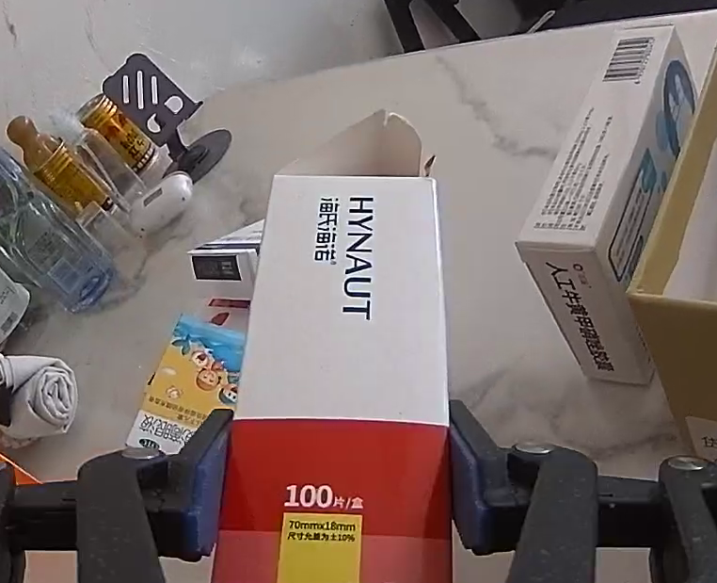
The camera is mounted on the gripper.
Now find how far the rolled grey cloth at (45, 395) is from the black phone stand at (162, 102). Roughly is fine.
0.31 m.

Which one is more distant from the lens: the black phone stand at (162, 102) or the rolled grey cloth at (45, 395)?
The black phone stand.

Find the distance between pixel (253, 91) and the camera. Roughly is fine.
0.72 m.

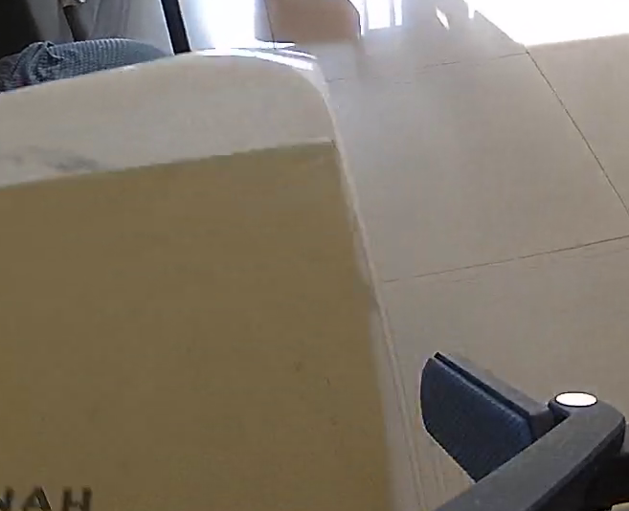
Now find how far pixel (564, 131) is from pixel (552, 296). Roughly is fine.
0.40 m.

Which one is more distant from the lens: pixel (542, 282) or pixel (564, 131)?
Pixel (564, 131).

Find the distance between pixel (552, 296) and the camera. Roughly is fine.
1.10 m.

